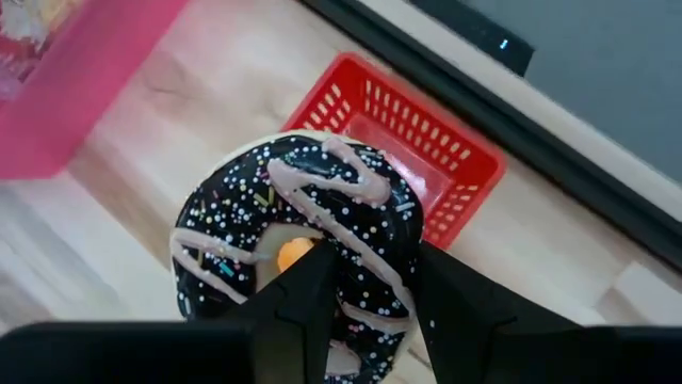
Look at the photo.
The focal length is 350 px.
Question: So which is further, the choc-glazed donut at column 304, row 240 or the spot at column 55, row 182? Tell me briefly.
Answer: Farther: the spot at column 55, row 182

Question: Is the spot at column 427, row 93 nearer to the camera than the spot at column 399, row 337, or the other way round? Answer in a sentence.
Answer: It's the spot at column 399, row 337.

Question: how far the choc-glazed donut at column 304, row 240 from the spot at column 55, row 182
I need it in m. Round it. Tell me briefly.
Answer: Roughly 0.31 meters.

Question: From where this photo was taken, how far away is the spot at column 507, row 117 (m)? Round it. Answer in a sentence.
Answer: That's 0.22 meters.

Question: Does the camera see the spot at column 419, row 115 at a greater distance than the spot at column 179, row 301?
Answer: Yes.

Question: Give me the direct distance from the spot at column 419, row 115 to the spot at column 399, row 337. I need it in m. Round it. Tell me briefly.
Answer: Close to 0.14 meters.

